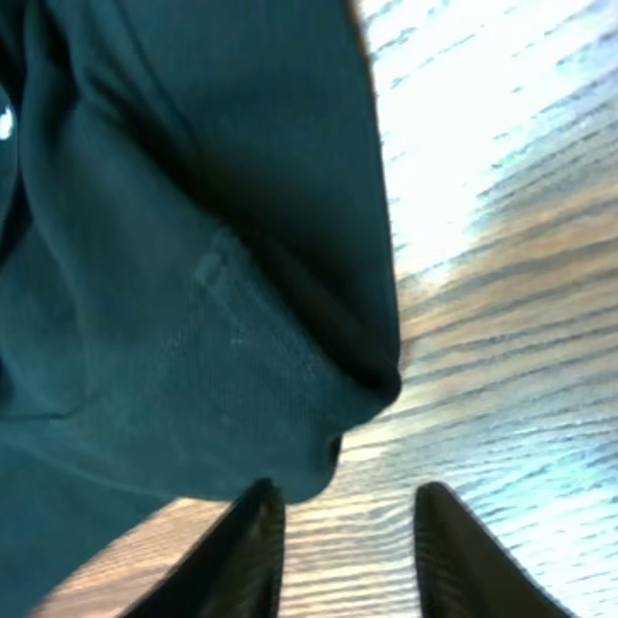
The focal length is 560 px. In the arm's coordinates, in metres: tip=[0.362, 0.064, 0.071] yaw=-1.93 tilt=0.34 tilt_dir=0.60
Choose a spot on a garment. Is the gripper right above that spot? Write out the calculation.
Garment: pixel (102, 308)
Going straight down, the gripper lands at: (420, 363)
Gap right in the picture: about -0.101 m
Gap up in the picture: about 0.013 m
Picture right, in the arm's axes = (cos(yaw), sin(yaw)) = (cos(-1.93), sin(-1.93)) = (-0.352, -0.936)
Picture up, in the arm's axes = (-sin(yaw), cos(yaw)) = (0.936, -0.352)
Move = gap right * picture right + gap up * picture up = -0.101 * (-0.352, -0.936) + 0.013 * (0.936, -0.352) = (0.048, 0.090) m
New position = tip + move = (0.362, 0.064) + (0.048, 0.090) = (0.410, 0.154) m
Length of the move = sqrt(0.048^2 + 0.090^2) = 0.102 m
Lined up (within 0.02 m)? 0.102 >= 0.02, so no
